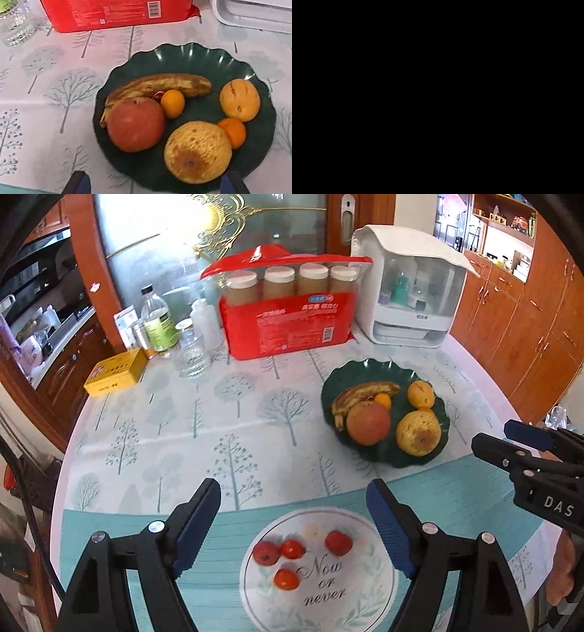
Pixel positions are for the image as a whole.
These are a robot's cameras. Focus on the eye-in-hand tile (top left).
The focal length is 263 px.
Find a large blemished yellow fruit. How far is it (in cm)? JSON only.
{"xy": [197, 152], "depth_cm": 24.9}
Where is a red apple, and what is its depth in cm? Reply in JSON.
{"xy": [136, 124], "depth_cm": 28.7}
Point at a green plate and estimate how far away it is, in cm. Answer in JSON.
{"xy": [200, 114], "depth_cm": 34.4}
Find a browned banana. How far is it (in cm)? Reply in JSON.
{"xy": [159, 86], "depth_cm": 34.2}
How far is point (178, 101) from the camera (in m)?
0.325
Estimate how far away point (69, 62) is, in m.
0.437
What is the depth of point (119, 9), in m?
0.444
